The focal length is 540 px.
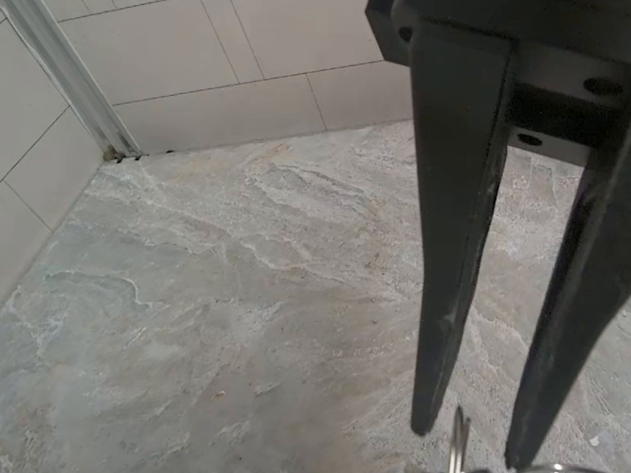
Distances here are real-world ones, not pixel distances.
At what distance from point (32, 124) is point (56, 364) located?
0.32m

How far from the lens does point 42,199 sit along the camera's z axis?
781mm

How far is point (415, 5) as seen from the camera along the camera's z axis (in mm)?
100

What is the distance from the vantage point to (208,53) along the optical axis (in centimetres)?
75.4

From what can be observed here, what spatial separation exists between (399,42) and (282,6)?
0.61 m

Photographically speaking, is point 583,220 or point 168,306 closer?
point 583,220

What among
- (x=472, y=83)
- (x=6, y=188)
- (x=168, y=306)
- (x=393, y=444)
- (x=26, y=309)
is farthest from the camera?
(x=6, y=188)

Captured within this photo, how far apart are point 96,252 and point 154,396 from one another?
23.5 centimetres

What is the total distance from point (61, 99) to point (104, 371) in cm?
40.6

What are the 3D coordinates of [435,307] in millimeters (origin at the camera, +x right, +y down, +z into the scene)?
(26, 14, 112)

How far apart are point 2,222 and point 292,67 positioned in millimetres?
381

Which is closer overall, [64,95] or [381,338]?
[381,338]

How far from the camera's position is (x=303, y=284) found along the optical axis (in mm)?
551

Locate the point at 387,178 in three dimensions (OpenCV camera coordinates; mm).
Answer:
(85, -62, 611)

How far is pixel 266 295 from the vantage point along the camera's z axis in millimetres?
560

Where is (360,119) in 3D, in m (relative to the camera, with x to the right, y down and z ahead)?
(0.067, -0.156, 0.768)

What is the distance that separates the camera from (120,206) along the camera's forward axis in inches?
29.57

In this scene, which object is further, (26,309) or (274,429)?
(26,309)

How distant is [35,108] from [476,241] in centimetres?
78.5

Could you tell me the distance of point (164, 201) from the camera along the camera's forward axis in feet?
2.38

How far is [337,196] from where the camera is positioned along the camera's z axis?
622 mm

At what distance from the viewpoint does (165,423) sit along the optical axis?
19.84 inches

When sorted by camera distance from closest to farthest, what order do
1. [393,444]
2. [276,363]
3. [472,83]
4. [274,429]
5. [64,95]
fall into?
[472,83], [393,444], [274,429], [276,363], [64,95]
